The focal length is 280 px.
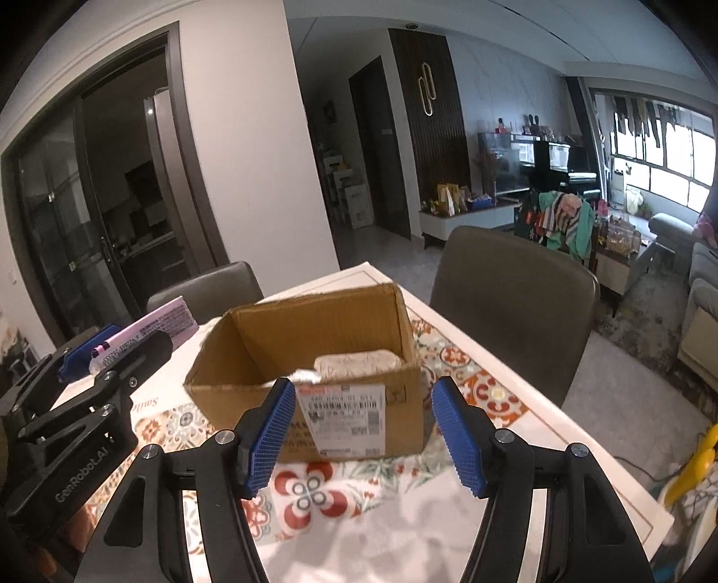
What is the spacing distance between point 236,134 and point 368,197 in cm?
259.7

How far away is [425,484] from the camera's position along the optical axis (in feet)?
0.822

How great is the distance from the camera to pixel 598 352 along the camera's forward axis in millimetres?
1103

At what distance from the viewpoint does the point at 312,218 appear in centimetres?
143.1

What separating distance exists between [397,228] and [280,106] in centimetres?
225.7

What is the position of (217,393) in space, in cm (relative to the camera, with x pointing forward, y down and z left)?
(21.9, 7.6, 13.2)

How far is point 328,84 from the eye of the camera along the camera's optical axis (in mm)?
2906

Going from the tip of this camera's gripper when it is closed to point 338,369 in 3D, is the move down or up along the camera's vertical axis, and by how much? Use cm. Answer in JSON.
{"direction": "down", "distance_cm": 2.6}

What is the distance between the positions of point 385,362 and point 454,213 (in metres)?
2.263

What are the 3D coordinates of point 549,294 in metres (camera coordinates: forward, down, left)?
(0.361, -0.023, -0.292)

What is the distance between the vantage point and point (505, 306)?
17.41 inches

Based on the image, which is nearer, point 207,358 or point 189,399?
point 207,358

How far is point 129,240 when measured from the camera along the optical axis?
2.605 m

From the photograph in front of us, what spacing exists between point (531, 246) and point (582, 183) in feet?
11.998

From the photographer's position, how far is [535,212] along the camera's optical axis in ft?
3.474

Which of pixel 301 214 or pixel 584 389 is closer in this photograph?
pixel 584 389

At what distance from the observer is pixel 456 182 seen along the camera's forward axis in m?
2.480

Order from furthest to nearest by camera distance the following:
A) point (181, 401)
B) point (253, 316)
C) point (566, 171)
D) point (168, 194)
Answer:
1. point (566, 171)
2. point (168, 194)
3. point (181, 401)
4. point (253, 316)

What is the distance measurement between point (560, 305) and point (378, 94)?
2980 millimetres

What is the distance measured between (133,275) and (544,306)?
3.854 metres

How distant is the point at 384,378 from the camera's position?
0.207 meters

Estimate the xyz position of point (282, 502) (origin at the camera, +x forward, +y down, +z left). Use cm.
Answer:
(25.2, 22.2, 9.2)

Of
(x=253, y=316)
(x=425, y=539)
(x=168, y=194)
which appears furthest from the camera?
(x=168, y=194)

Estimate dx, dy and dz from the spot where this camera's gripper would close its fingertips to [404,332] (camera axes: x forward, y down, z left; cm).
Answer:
(14.4, -1.4, -4.0)

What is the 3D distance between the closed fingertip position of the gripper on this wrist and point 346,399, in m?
0.099

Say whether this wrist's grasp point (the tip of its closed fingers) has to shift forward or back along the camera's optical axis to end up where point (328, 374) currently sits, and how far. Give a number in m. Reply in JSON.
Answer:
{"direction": "forward", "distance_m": 0.148}

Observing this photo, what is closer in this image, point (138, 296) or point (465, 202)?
point (465, 202)
